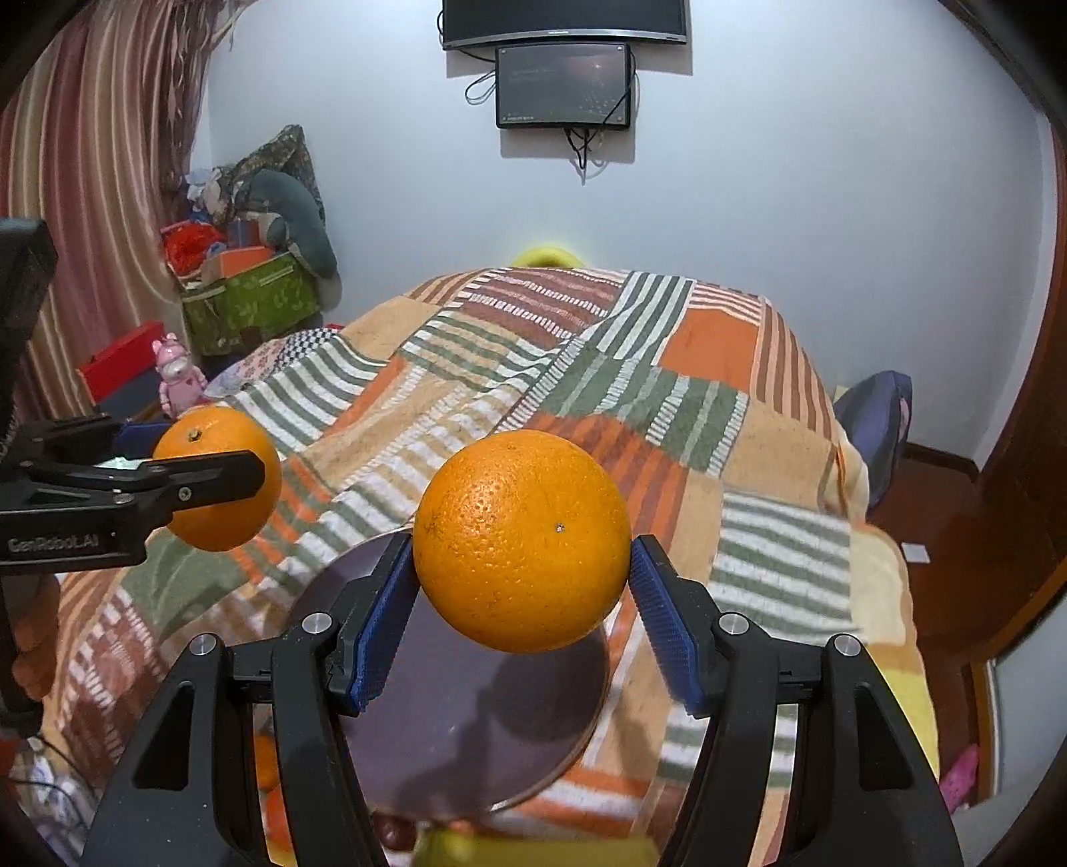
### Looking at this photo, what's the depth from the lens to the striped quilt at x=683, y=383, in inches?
16.7 inches from the camera.

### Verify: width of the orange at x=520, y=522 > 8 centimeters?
No.

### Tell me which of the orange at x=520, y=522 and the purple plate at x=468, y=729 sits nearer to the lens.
Going with the orange.

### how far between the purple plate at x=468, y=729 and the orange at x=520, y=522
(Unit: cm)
Approximately 15.6 centimeters.

